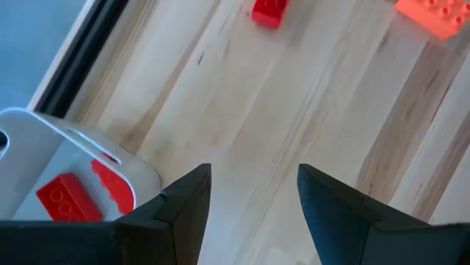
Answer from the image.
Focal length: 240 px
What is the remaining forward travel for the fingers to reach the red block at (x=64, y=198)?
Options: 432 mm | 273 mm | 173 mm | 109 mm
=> 109 mm
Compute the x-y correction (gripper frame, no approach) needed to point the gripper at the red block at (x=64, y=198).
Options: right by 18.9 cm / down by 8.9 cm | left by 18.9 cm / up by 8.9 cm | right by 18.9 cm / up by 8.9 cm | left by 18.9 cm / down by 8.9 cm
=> left by 18.9 cm / down by 8.9 cm
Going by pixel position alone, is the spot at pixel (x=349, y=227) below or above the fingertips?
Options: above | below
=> below
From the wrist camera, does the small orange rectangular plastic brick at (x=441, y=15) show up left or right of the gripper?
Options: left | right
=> right
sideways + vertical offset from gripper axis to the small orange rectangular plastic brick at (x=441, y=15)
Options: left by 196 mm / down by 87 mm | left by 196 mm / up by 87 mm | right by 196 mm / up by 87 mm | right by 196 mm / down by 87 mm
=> right by 196 mm / up by 87 mm
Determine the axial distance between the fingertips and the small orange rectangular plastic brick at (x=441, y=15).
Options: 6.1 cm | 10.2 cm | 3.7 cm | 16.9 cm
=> 16.9 cm
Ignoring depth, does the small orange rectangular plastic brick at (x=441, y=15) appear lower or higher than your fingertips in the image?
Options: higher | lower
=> higher
